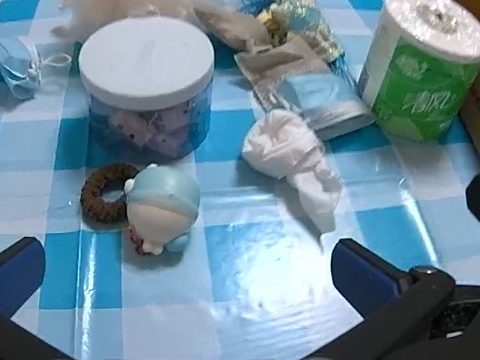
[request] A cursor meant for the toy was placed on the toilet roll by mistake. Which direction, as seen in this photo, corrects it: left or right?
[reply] left
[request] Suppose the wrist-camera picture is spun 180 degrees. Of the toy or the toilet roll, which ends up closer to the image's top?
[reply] the toy
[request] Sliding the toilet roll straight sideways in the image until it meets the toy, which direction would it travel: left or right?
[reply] left
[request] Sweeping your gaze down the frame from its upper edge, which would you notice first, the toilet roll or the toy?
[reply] the toilet roll
